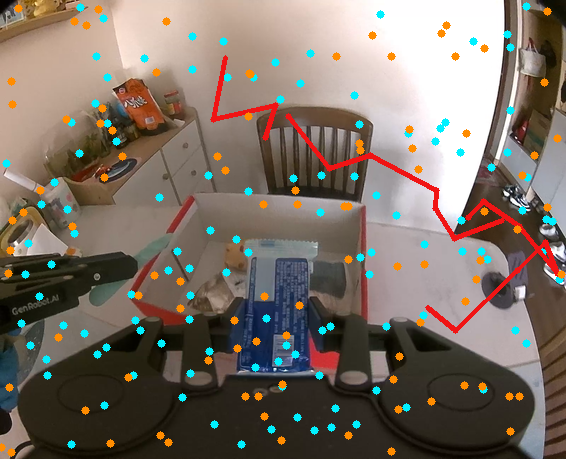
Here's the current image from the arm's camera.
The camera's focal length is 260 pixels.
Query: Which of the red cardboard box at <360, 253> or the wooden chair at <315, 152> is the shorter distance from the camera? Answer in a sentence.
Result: Between the red cardboard box at <360, 253> and the wooden chair at <315, 152>, the one closer to the camera is the red cardboard box.
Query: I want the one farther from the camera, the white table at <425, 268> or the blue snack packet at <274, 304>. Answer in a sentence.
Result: Checking the white table at <425, 268> against the blue snack packet at <274, 304>, the farther from the camera turns out to be the white table.
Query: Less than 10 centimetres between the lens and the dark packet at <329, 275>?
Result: No.
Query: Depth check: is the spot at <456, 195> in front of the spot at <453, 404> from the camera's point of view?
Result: No.
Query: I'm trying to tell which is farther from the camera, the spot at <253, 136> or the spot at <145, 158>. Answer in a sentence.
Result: In this photo, of the spot at <253, 136> and the spot at <145, 158>, the more distant one is the spot at <253, 136>.
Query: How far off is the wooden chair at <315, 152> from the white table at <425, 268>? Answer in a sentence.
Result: The wooden chair at <315, 152> lies at a distance from the white table at <425, 268> of about 79.1 centimetres.
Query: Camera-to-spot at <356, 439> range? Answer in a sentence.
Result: From the lens, the spot at <356, 439> is about 3.8 centimetres away.
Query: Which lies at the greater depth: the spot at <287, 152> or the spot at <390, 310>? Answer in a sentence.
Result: Of the pair the spot at <287, 152> and the spot at <390, 310>, the one farther out is the spot at <287, 152>.
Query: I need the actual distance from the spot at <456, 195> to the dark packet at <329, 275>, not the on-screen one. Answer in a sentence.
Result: The segment joining the spot at <456, 195> and the dark packet at <329, 275> has a length of 110.7 centimetres.
